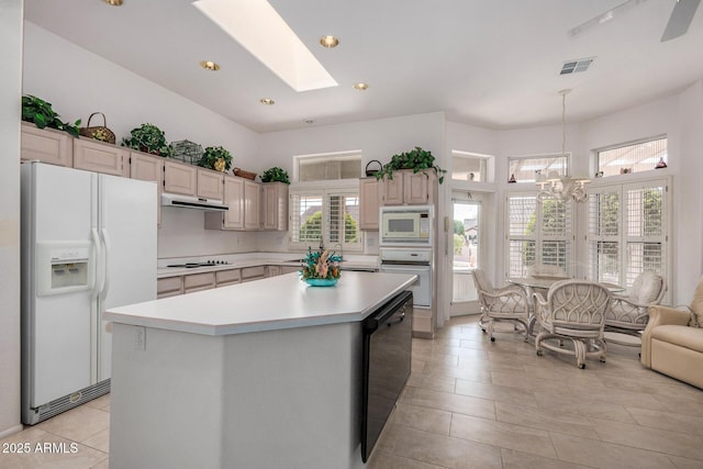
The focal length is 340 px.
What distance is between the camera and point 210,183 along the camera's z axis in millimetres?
4516

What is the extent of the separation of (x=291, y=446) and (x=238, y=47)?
341 cm

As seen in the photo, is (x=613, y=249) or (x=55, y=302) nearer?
(x=55, y=302)

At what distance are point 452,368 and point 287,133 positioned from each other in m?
4.57

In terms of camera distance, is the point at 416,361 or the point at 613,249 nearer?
the point at 416,361

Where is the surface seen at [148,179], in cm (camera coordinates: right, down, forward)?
(-217, -59, 364)

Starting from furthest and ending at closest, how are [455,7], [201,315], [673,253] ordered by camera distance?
[673,253]
[455,7]
[201,315]

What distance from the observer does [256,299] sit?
2.01m

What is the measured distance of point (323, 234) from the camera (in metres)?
5.72

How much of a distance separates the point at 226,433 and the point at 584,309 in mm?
3601

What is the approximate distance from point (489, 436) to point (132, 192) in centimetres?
342

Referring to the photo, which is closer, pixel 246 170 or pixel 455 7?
pixel 455 7

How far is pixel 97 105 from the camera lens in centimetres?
356

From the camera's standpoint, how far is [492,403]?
109 inches

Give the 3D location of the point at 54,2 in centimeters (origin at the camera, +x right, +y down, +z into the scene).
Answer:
(-239, -186, 273)

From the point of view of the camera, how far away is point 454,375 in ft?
10.9

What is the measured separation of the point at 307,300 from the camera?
1.98 metres

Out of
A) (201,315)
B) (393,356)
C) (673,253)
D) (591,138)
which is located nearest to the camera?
(201,315)

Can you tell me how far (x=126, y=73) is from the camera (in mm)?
3836

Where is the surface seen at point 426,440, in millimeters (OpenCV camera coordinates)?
(499, 1370, 2256)

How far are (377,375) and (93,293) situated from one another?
2.33 metres

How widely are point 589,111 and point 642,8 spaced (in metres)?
2.61

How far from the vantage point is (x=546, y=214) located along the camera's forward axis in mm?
5605
